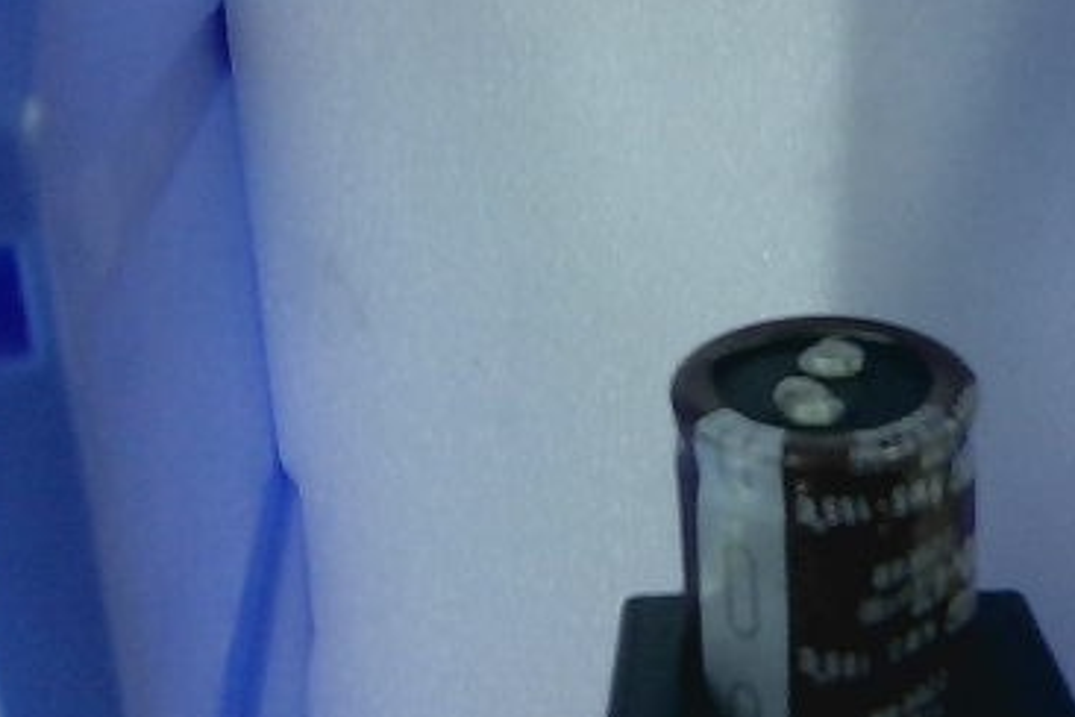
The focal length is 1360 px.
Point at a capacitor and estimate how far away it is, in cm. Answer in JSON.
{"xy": [826, 468], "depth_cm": 12.5}
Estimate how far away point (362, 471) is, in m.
0.248
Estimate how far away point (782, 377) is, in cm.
14.1
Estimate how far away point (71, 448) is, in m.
0.129
